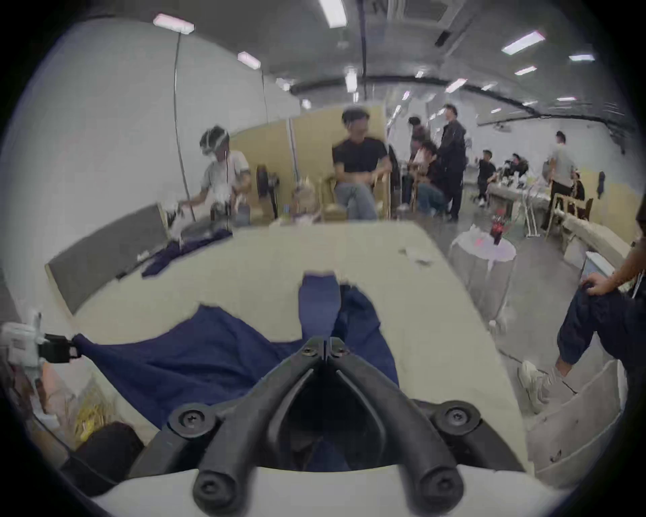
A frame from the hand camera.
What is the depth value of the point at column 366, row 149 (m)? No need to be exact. about 1.42 meters
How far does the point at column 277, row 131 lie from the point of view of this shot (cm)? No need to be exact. about 177 centimeters
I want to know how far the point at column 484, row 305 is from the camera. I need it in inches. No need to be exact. about 27 inches
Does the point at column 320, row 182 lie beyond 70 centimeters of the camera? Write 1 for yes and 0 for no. 1
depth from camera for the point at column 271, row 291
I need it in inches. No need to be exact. about 22 inches
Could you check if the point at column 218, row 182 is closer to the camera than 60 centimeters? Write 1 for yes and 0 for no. 0
